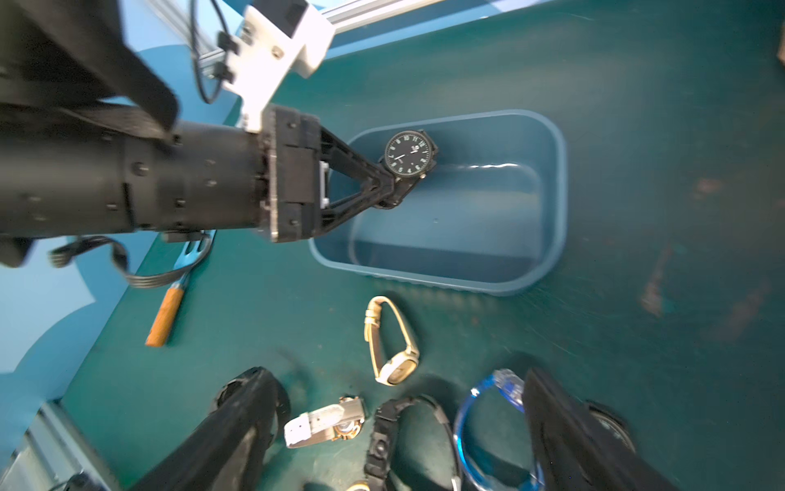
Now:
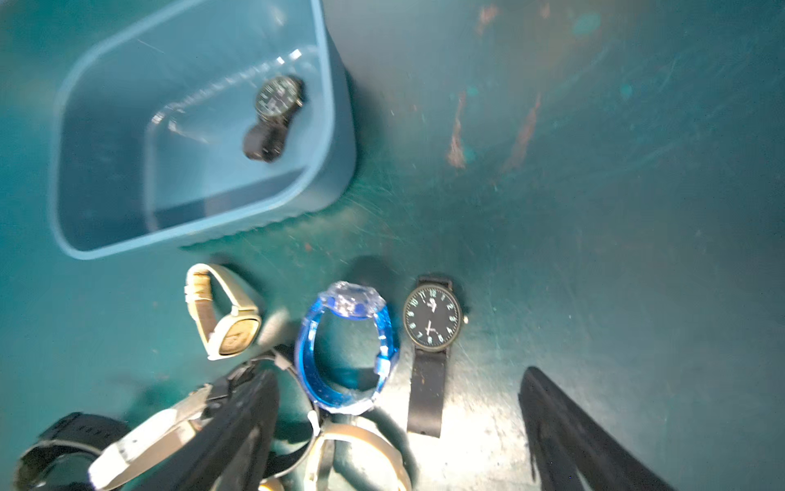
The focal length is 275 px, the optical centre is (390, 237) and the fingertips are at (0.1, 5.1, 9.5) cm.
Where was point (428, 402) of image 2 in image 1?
out of view
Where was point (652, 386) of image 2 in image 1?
out of view
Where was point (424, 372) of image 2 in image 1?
out of view
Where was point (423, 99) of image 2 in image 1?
[621, 237]
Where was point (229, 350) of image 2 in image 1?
[392, 380]
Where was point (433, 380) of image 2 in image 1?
out of view
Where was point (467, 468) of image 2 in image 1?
out of view
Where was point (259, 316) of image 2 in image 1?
[417, 361]
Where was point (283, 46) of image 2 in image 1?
[510, 158]
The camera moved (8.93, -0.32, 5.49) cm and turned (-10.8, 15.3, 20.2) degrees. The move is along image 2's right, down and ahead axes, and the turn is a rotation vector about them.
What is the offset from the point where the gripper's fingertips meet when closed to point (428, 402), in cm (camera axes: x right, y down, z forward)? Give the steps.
Same point in image 1: out of view, so can't triangulate
Depth ≈ 18.2 cm
Right of the camera ≈ 2.5 cm
Down from the camera ≈ 10.2 cm
Offset = (right, down, depth) − fingertips = (2.5, 10.2, 18.2) − (0.1, 5.1, 9.5) = (2.4, 5.1, 8.7) cm
Between the fingers? no
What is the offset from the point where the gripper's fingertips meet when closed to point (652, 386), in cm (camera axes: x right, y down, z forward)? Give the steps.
Same point in image 1: out of view, so can't triangulate
Depth ≈ 16.0 cm
Right of the camera ≈ 15.3 cm
Down from the camera ≈ 8.1 cm
Offset = (right, down, depth) − fingertips = (15.3, 8.1, 16.0) − (0.1, 5.1, 9.5) = (15.2, 3.0, 6.5) cm
Between the fingers? no
